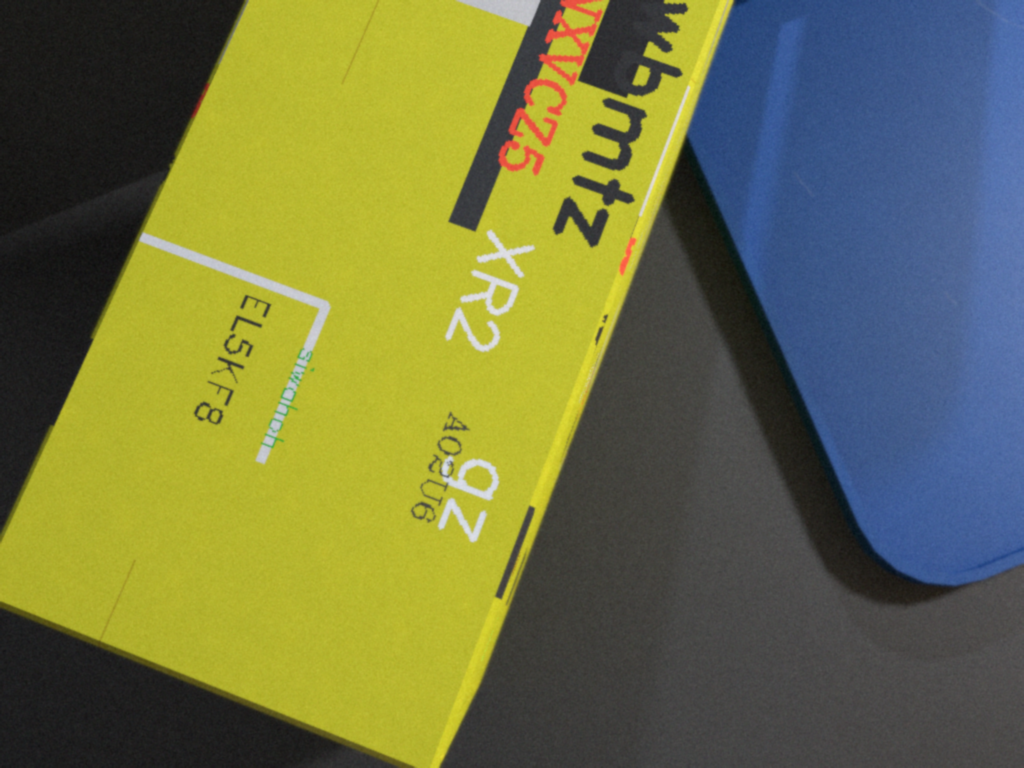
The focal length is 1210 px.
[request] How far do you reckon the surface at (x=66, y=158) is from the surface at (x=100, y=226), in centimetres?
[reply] 3.3
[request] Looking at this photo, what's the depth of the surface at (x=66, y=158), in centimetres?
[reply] 35.0
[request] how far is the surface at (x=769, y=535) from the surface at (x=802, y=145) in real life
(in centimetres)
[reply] 12.3
